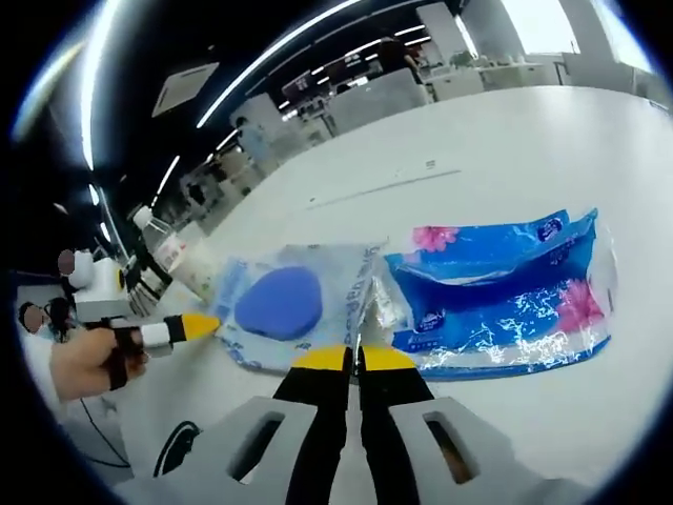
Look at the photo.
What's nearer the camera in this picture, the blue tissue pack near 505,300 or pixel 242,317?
the blue tissue pack near 505,300

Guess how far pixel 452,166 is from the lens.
240 mm

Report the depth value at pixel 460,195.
194 mm

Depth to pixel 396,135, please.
458 mm

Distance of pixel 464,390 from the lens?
81 mm

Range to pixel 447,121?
390 mm

